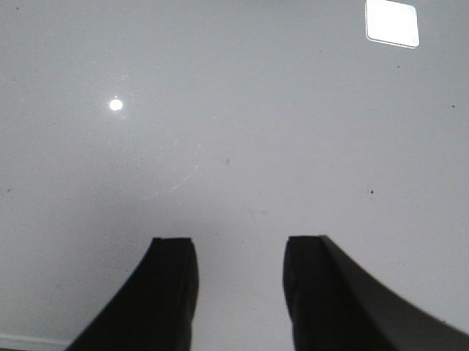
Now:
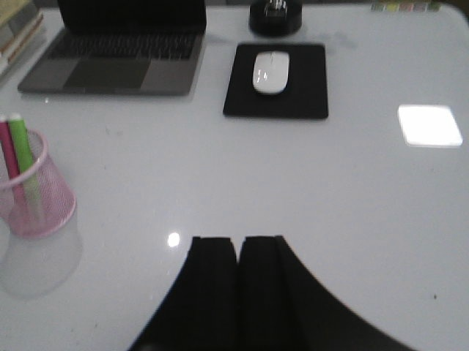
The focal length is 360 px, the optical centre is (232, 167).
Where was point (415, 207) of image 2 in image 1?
[360, 105]
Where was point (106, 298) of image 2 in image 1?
[20, 164]
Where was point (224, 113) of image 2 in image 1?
out of view
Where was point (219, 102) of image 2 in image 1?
out of view
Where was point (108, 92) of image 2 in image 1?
out of view
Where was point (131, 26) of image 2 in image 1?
out of view
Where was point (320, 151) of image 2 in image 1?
[278, 32]
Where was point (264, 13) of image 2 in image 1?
out of view
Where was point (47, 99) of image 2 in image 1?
out of view
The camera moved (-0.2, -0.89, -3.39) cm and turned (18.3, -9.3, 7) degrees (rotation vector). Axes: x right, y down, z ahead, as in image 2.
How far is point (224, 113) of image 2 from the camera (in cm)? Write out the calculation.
In image 1: out of view, so can't triangulate
Depth by eye ≈ 57.2 cm
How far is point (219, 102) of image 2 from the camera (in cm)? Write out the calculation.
In image 1: out of view, so can't triangulate
Depth by eye ≈ 59.6 cm
